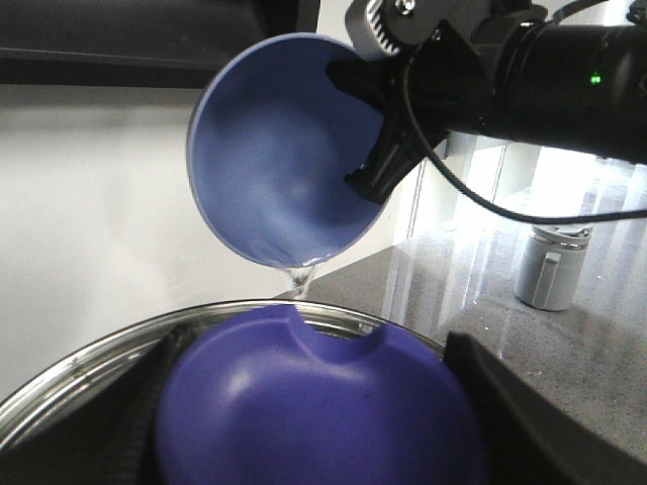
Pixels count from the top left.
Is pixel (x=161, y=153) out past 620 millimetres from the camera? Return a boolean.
false

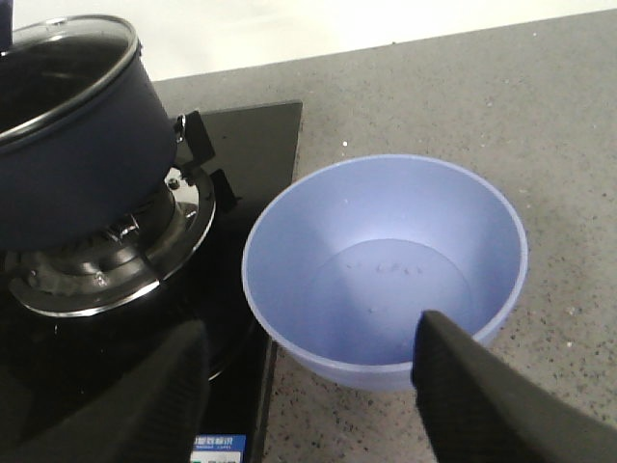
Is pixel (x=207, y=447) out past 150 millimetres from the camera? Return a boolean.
true

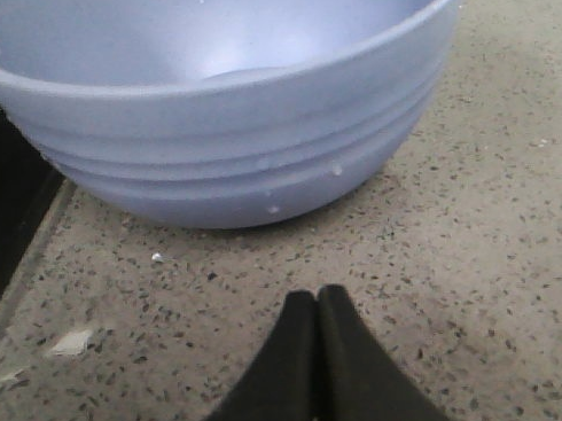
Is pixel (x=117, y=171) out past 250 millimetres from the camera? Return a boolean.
false

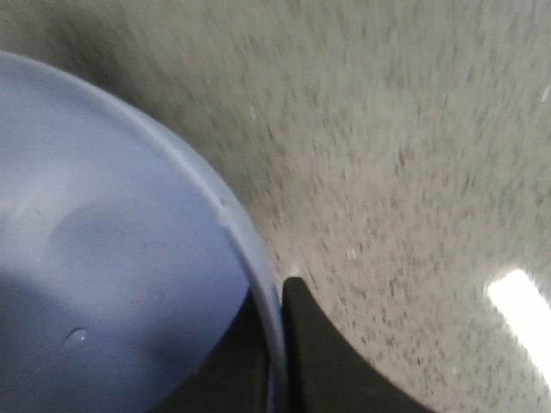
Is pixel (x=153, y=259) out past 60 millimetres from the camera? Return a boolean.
true

